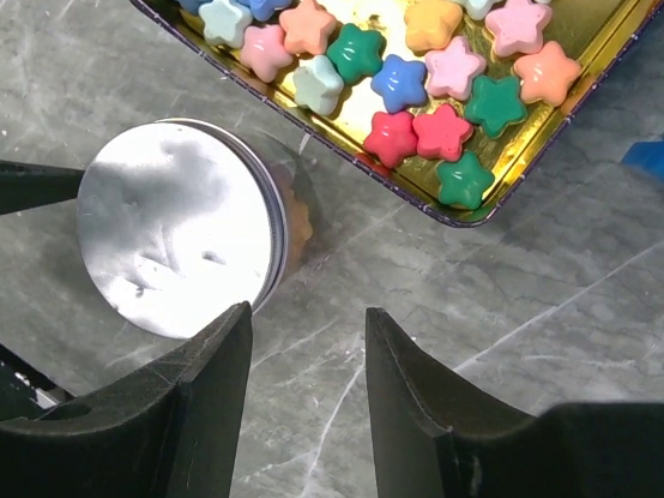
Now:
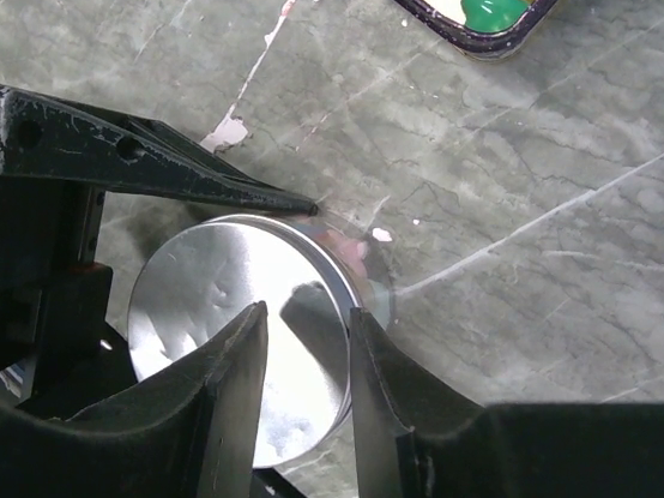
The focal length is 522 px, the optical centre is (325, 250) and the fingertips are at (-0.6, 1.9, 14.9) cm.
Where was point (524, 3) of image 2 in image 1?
[487, 173]
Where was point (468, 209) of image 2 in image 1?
[456, 326]
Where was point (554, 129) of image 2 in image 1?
[519, 260]
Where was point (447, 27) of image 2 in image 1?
[426, 204]
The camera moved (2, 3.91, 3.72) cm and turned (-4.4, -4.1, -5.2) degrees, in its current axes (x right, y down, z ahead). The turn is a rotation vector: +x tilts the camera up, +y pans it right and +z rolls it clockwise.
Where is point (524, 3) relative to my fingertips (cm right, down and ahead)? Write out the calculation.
Match in image 1: (487, 173)
Lens distortion: small
With the camera's turn undone = (487, 173) rotated by (4.4, 4.1, 5.2) degrees = (540, 146)
Parallax in y = 146 − 3 = 143 px
Pixels from centre = 146 − 250 = -104 px
Depth = (focal length × move down − pixels from centre × move ahead) / parallax = (522 × 3.91 − (-104) × 3.72) / 143 = (2041.02 − (-386.88)) / 143 = 2427.9 / 143 = 17.0 cm
Right of the camera = (x − centre x) × depth / focal length = (524 − 325) × 17.0 / 522 = 6.5 cm
Down from the camera = (y − centre y) × depth / focal length = (3 − 250) × 17.0 / 522 = -8.0 cm
From the fingertips = (right, down, depth) − fingertips = (6.5, -8.0, 17.0) − (-0.6, 1.9, 14.9) = (7.1, -9.9, 2.1) cm
Between the fingers? no
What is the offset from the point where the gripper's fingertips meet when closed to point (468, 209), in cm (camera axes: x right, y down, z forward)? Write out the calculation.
Match in image 1: (456, 326)
Lens distortion: small
With the camera's turn undone = (456, 326) rotated by (4.4, 4.1, 5.2) degrees = (489, 300)
Parallax in y = 300 − 209 = 91 px
Pixels from centre = 300 − 250 = 50 px
Depth = (focal length × move down − pixels from centre × move ahead) / parallax = (522 × 3.91 − 50 × 3.72) / 91 = (2041.02 − 186) / 91 = 1855.02 / 91 = 20.4 cm
Right of the camera = (x − centre x) × depth / focal length = (468 − 325) × 20.4 / 522 = 5.6 cm
Down from the camera = (y − centre y) × depth / focal length = (209 − 250) × 20.4 / 522 = -1.6 cm
From the fingertips = (right, down, depth) − fingertips = (5.6, -1.6, 20.4) − (-0.6, 1.9, 14.9) = (6.2, -3.5, 5.5) cm
Between the fingers? no
